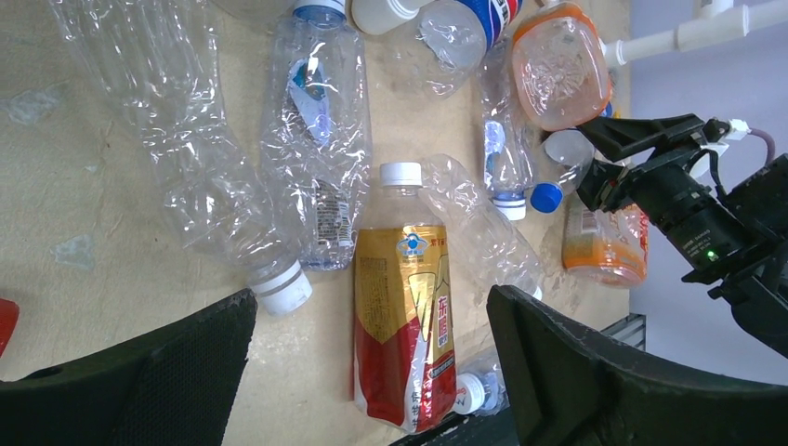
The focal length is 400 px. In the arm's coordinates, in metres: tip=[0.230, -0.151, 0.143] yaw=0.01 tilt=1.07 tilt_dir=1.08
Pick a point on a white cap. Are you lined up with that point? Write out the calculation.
White cap: pixel (400, 174)
Where the gripper would land if lowered straight down: (266, 274)
Offset right in the image: about 0.092 m
Offset up in the image: about 0.065 m
Image right, in the arm's axes = (cos(yaw), sin(yaw)) = (cos(0.01), sin(0.01)) = (1.000, 0.010)
Image up, in the arm's axes = (-sin(yaw), cos(yaw)) = (-0.010, 1.000)
Move = offset right * image right + offset up * image up = 0.092 * (1.000, 0.010) + 0.065 * (-0.010, 1.000) = (0.091, 0.066) m
New position = tip + move = (0.230, -0.151) + (0.091, 0.066) = (0.321, -0.085) m
Length of the move = sqrt(0.091^2 + 0.066^2) = 0.112 m
Lined up (within 0.02 m)? 0.112 >= 0.02, so no
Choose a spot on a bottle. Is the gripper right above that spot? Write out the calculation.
Bottle: pixel (403, 366)
Where the gripper would land if lowered straight down: (266, 274)
Offset right in the image: about 0.086 m
Offset up in the image: about -0.064 m
Image right, in the arm's axes = (cos(yaw), sin(yaw)) = (cos(0.01), sin(0.01)) = (1.000, 0.010)
Image up, in the arm's axes = (-sin(yaw), cos(yaw)) = (-0.010, 1.000)
Move = offset right * image right + offset up * image up = 0.086 * (1.000, 0.010) + (-0.064) * (-0.010, 1.000) = (0.087, -0.063) m
New position = tip + move = (0.230, -0.151) + (0.087, -0.063) = (0.317, -0.214) m
Length of the move = sqrt(0.087^2 + (-0.063)^2) = 0.107 m
Lined up (within 0.02 m)? 0.107 >= 0.02, so no
